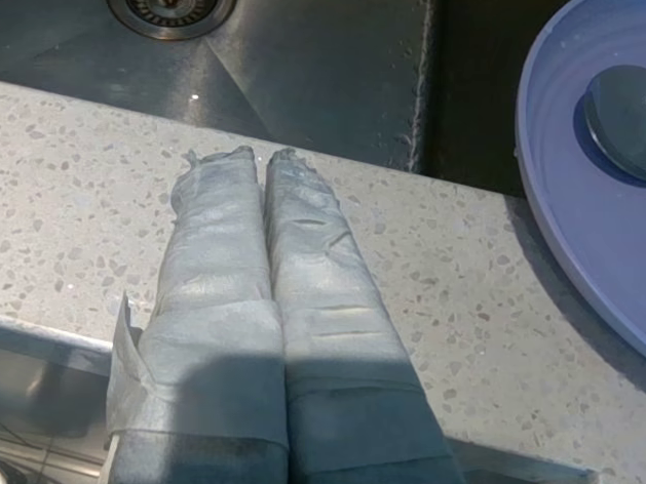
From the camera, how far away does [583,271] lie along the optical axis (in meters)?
0.227

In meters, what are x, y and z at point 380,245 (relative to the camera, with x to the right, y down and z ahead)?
(0.018, 0.001, 0.237)

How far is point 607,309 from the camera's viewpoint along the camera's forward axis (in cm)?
22.5

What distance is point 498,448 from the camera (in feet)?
0.721

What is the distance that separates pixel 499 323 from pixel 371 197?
6.0 cm

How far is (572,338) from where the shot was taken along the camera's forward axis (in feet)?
0.786

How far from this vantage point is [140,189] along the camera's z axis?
8.97 inches

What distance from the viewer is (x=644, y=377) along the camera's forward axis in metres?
0.240

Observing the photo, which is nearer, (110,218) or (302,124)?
(110,218)

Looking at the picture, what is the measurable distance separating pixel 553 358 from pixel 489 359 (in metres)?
0.022

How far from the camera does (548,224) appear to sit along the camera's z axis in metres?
0.231

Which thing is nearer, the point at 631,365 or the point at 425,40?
the point at 631,365

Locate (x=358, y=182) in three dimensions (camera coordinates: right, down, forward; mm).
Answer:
(12, -22, 245)

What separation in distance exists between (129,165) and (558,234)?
14.5cm

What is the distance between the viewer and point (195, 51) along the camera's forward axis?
1.630 ft

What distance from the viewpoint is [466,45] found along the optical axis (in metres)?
0.467

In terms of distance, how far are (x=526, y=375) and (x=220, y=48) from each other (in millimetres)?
363

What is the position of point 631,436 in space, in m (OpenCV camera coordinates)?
(0.094, 0.061, 0.230)

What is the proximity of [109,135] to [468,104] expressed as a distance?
0.845 ft

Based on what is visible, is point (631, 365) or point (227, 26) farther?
point (227, 26)

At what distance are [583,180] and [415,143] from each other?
228 millimetres
